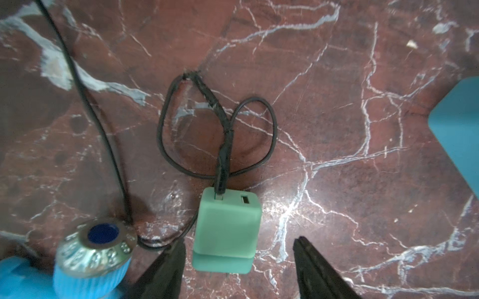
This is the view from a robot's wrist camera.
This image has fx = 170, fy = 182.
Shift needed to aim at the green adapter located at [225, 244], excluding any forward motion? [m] left: 0.009, down: 0.011
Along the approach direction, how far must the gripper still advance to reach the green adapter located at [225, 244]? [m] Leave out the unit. 0.007
